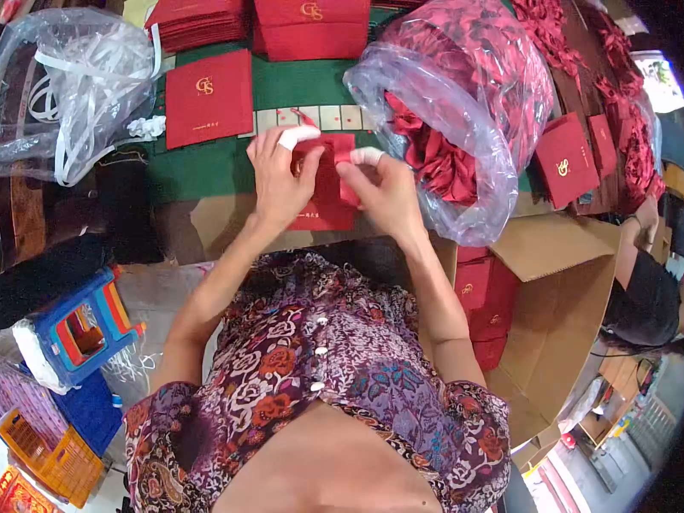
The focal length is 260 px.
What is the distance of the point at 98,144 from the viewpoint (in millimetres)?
213

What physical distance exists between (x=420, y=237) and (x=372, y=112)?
0.197m

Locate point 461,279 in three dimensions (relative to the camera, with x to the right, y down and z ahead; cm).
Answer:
(32.0, 6.1, 65.2)

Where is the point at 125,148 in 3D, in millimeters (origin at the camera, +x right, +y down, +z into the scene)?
(-366, -190, 312)

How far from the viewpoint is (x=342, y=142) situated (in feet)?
1.097

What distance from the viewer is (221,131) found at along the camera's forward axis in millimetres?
323

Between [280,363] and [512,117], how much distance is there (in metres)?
0.436

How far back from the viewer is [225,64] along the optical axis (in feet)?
0.949

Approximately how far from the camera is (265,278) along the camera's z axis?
1.549 ft

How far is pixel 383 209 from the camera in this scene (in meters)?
0.289

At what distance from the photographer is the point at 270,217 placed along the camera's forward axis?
0.992 ft

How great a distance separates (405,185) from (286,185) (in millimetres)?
135

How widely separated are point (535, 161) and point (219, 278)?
595 mm

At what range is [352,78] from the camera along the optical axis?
12.49 inches

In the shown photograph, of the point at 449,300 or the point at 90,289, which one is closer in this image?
the point at 449,300

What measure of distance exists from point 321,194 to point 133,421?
0.384m

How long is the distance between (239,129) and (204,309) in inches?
10.29

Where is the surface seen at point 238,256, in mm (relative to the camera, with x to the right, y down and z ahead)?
(-132, 0, 320)

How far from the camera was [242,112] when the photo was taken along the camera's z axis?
31.9 cm
